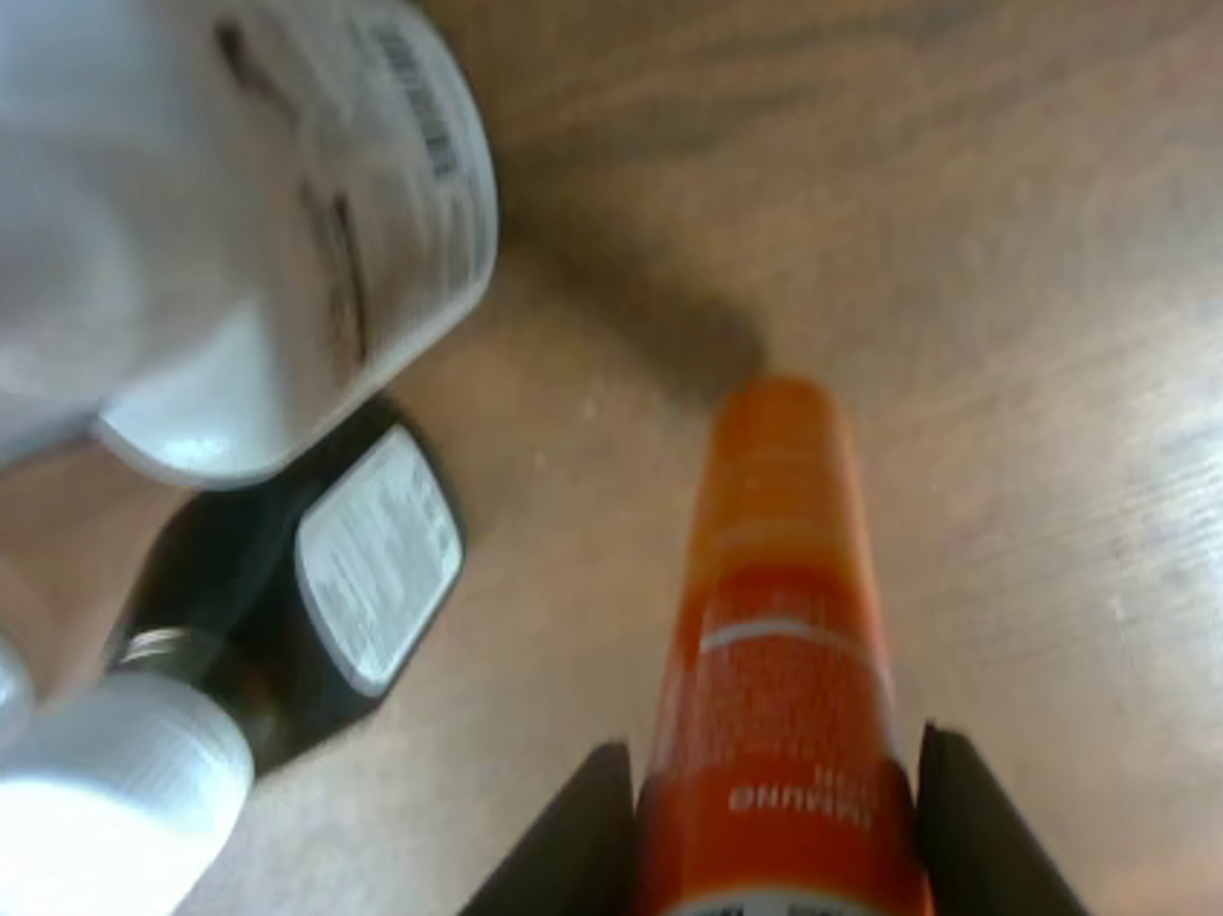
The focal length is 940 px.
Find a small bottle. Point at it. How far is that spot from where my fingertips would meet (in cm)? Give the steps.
Where the fingertips would meet: pixel (735, 792), depth ≈ 9.5 cm
Small bottle: pixel (299, 576), depth ≈ 15.6 cm
Ahead = object depth - fingertip depth = 15.6 - 9.5 = 6.1 cm
Right of the fingertips ≈ -7.3 cm
Down from the fingertips ≈ -1.3 cm
Straight-line distance = √(ahead² + right² + down²) = √(6.1² + (-7.3)² + (-1.3)²) = 9.6 cm
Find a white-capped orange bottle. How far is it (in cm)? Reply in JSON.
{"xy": [782, 882], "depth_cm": 6.9}
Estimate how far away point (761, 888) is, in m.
0.069
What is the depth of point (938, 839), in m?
0.073
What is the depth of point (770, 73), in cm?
17.9
